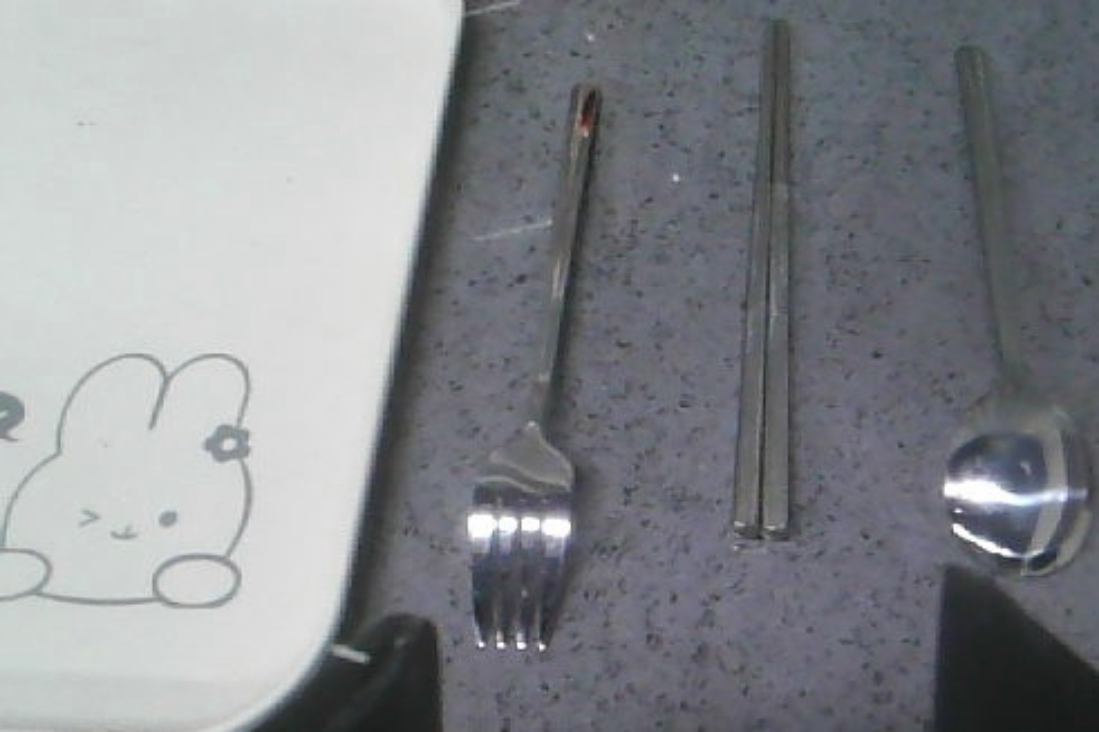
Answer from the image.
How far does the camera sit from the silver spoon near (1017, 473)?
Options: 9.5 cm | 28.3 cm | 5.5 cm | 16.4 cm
28.3 cm

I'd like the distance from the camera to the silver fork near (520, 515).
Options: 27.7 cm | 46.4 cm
27.7 cm

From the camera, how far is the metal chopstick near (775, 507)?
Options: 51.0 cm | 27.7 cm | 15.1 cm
27.7 cm

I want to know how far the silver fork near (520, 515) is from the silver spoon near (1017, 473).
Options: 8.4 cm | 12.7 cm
12.7 cm

